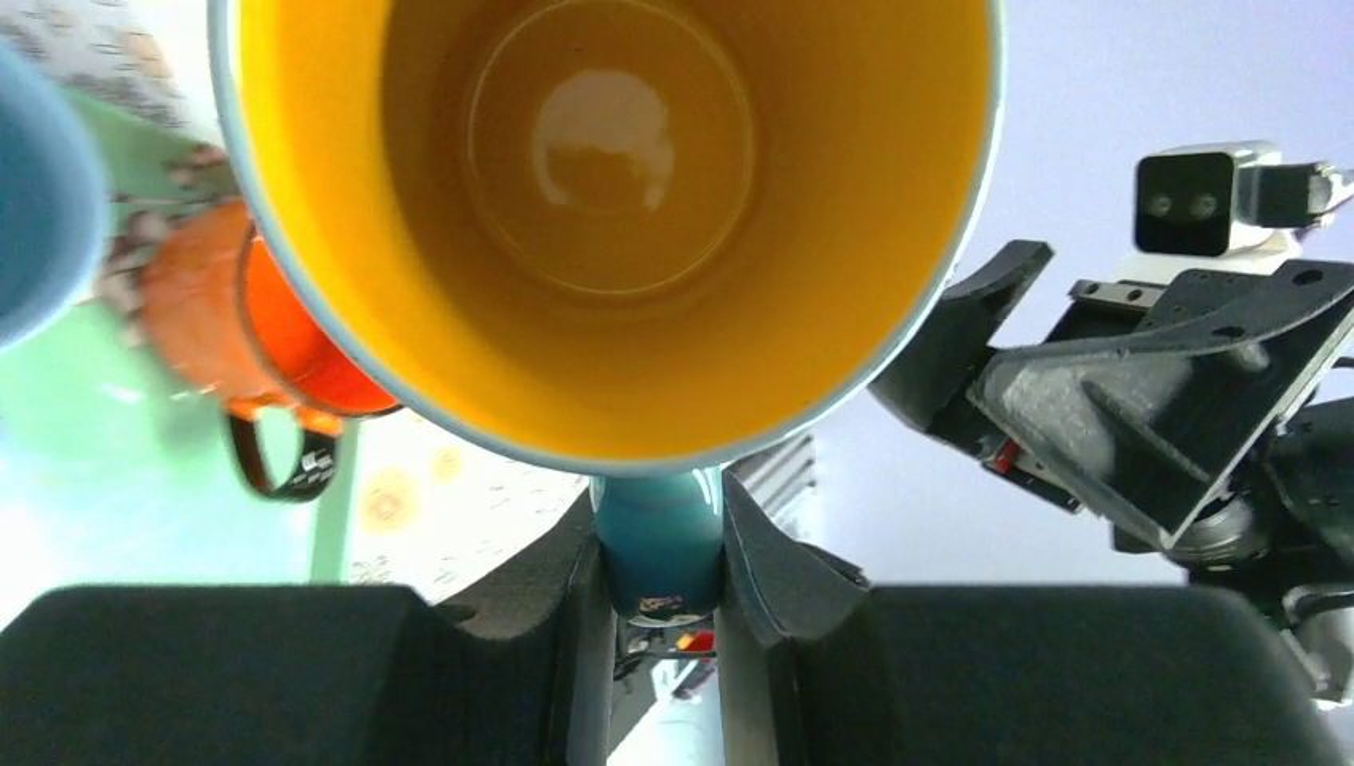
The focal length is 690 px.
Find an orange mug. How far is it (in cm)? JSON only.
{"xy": [237, 335], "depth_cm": 21.9}
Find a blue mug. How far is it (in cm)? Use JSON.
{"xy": [53, 176], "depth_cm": 18.9}
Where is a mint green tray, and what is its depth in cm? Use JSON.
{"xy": [128, 509], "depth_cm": 26.0}
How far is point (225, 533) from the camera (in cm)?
28.9
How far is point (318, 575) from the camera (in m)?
0.320
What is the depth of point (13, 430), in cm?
23.2
